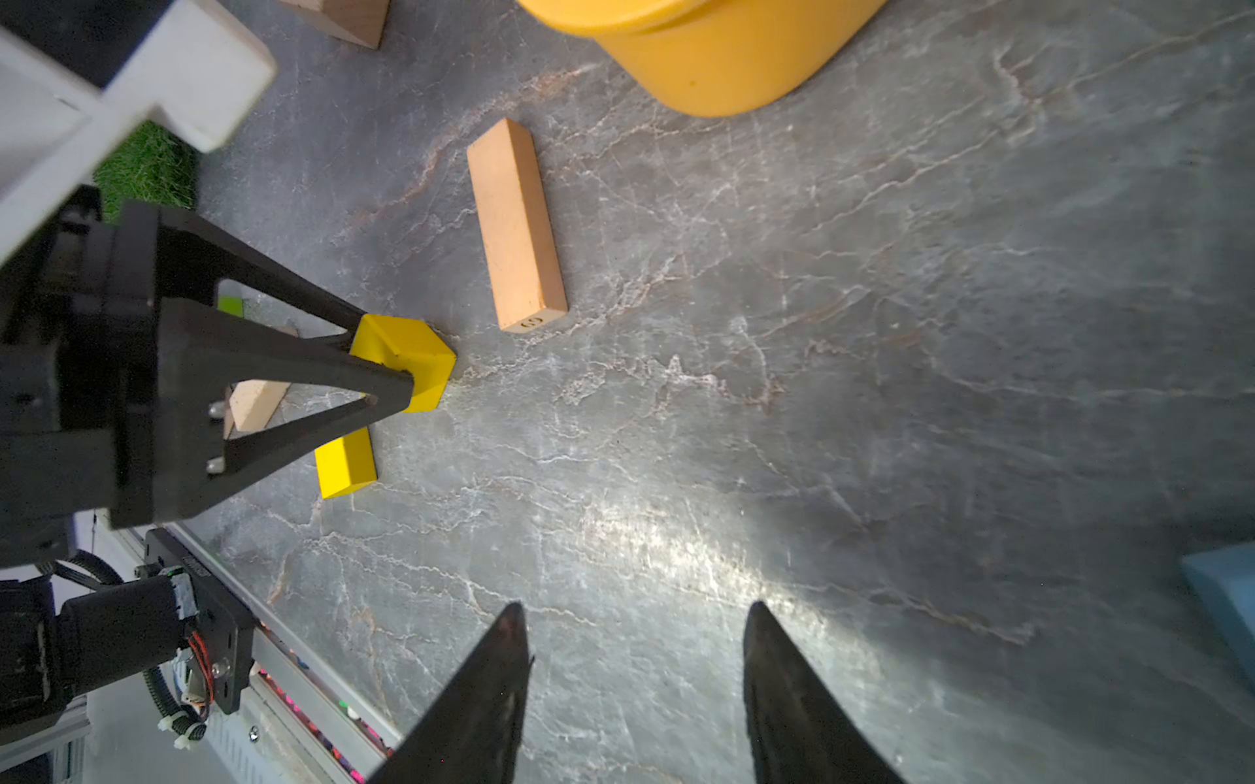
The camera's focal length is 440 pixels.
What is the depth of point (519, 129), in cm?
17.8
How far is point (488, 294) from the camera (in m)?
0.20
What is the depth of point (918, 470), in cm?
11.6
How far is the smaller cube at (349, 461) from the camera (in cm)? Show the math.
Physical span ≈ 3.1 cm
Edges: (317, 469), (372, 457)
Span in pixels = √((372 - 317)² + (469 - 457)²) = 56 px
Depth = focal length × physical span / span in pixels = 440 × 3.1 / 56 = 24.4 cm
